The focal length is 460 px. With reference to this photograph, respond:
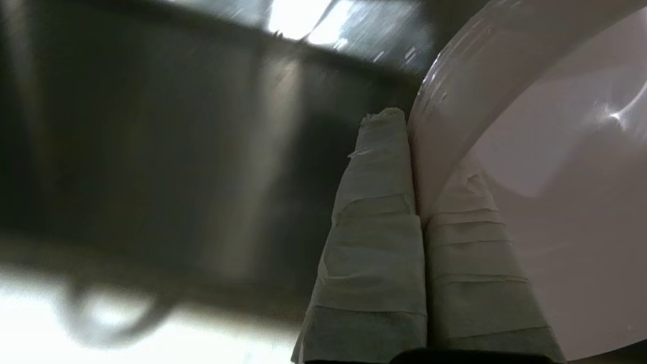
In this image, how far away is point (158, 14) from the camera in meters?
0.306

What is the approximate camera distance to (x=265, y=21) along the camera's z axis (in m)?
0.303

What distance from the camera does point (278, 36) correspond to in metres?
0.307

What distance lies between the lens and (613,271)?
0.503 ft

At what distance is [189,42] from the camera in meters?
0.307

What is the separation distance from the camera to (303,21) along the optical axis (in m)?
0.302
